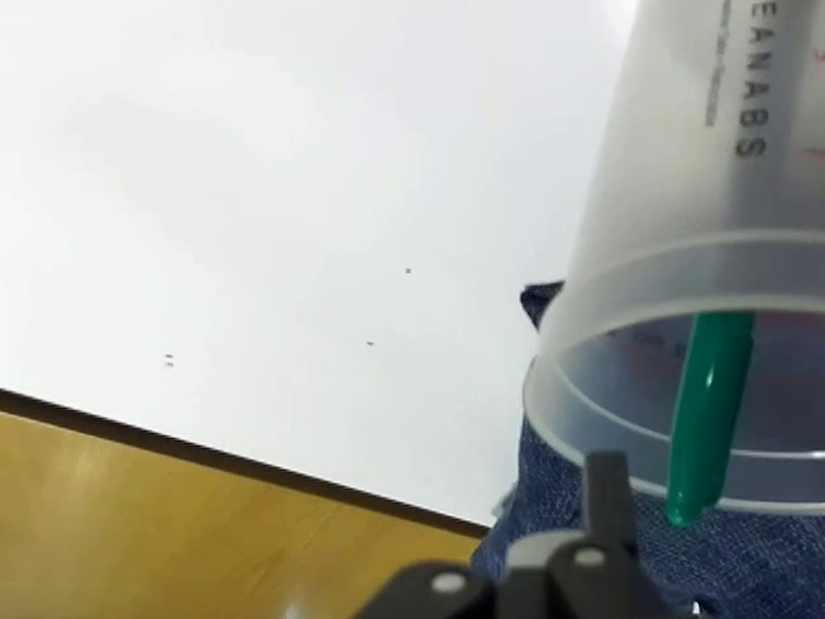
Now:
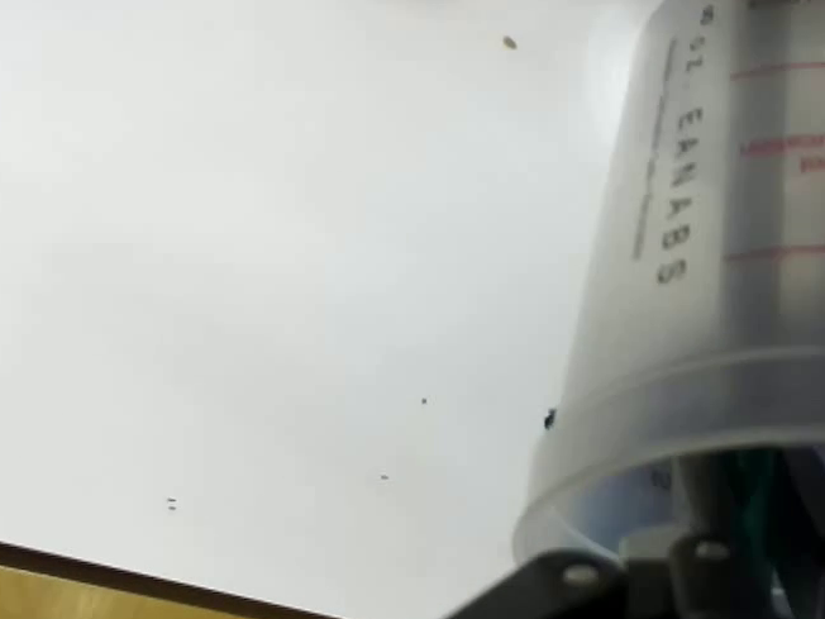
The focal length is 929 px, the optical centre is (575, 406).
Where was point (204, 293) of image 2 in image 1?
[202, 154]
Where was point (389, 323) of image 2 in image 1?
[376, 193]
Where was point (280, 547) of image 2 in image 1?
[271, 407]
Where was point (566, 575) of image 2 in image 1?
on the gripper
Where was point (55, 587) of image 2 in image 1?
[57, 437]
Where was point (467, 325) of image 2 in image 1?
[450, 199]
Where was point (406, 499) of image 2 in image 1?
[391, 366]
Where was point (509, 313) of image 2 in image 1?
[489, 189]
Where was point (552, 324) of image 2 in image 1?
[529, 202]
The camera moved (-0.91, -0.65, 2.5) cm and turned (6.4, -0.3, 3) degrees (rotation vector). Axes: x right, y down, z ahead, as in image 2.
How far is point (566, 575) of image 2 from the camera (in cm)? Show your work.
Match in image 1: it moves with the camera, so can't triangulate
Estimated depth ≈ 11.9 cm
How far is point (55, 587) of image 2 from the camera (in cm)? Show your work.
Match in image 1: (57, 437)
Lens distortion: small
With the camera's turn undone = (57, 437) rotated by (-6.4, 0.3, -3) degrees = (62, 569)
Parallax in y = 569 - 587 = -18 px
Pixels from centre = 569 - 406 = 163 px
Depth = (focal length * move down - pixels from centre * move ahead) / parallax = (929 * (-0.65) - 163 * 2.5) / (-18) = (-603.85 - 407.5) / (-18) = -1011.35 / (-18) = 56.2 cm
